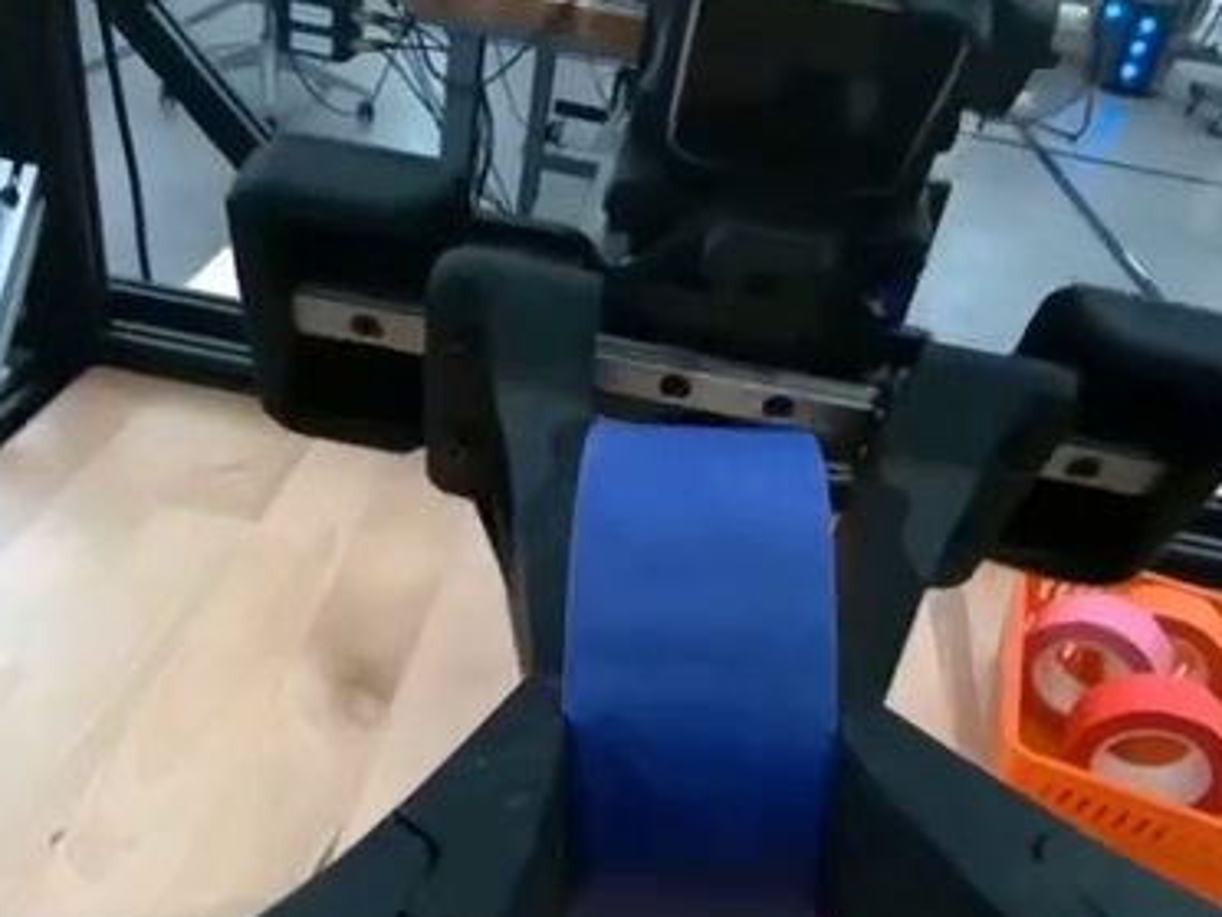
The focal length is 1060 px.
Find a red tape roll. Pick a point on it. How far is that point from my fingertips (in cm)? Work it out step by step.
Where the fingertips would meet: at (702, 735), depth: about 10.9 cm
Red tape roll: at (1148, 731), depth: about 38.9 cm
Ahead = object depth - fingertip depth = 38.9 - 10.9 = 28.0 cm
Right of the fingertips: about 19.2 cm
Down from the fingertips: about 4.7 cm
Straight-line distance = sqrt(ahead^2 + right^2 + down^2) = sqrt(28.0^2 + 19.2^2 + 4.7^2) = 34.3 cm
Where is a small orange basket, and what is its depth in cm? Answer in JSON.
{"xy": [1220, 852], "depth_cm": 37.6}
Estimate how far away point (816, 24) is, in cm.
16.3
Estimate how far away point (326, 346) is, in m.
0.205
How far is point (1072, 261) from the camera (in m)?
3.460
